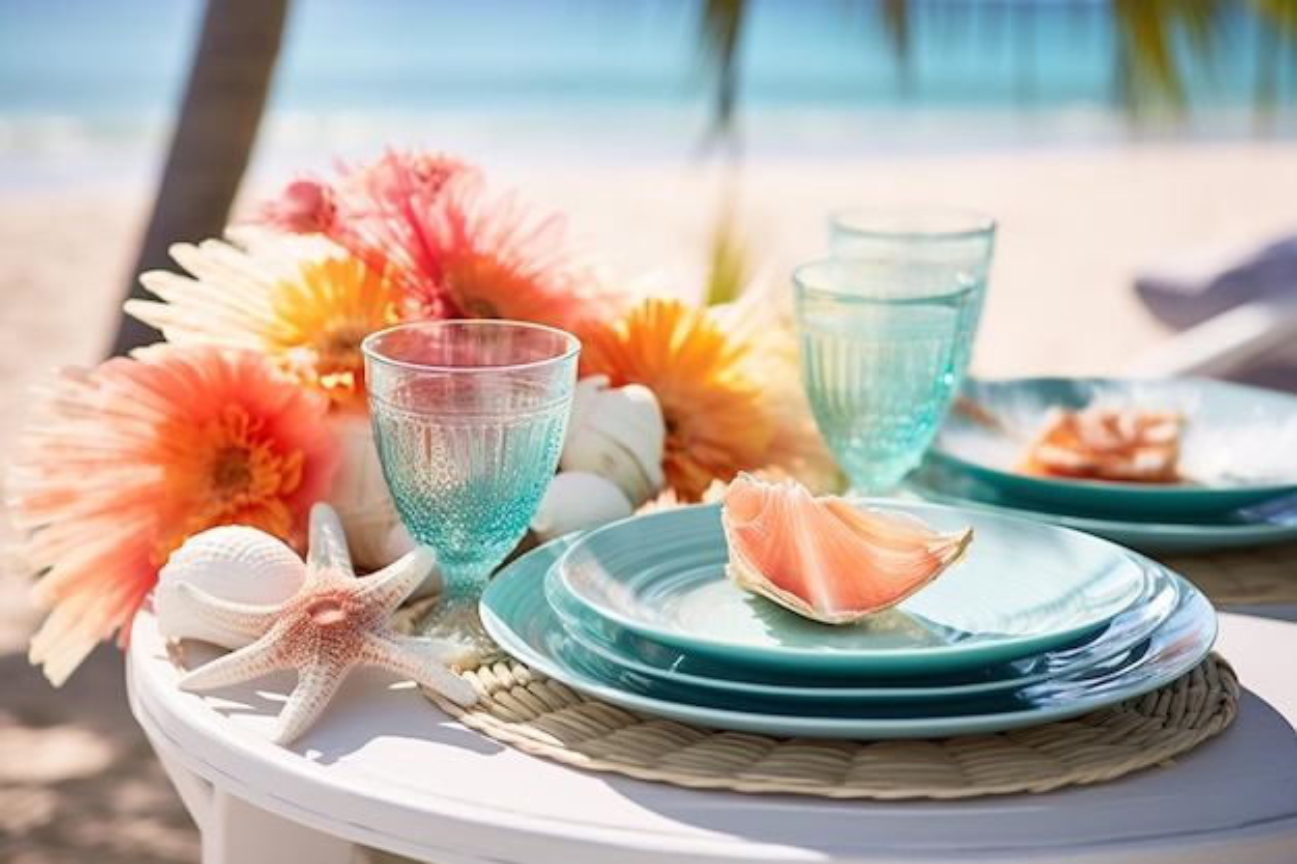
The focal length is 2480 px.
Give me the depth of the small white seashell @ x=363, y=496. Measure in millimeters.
Maybe 1126 millimeters.
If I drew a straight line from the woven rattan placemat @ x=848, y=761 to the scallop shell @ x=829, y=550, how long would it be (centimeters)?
Roughly 10.2 centimeters.
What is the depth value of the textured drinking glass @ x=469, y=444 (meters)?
Approximately 0.988 meters.
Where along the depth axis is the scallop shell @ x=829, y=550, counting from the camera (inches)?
38.7 inches.
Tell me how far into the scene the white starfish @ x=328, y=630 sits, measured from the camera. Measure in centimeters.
Estimated at 97.3 centimeters.
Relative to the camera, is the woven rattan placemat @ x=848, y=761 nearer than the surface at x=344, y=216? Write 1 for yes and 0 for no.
1
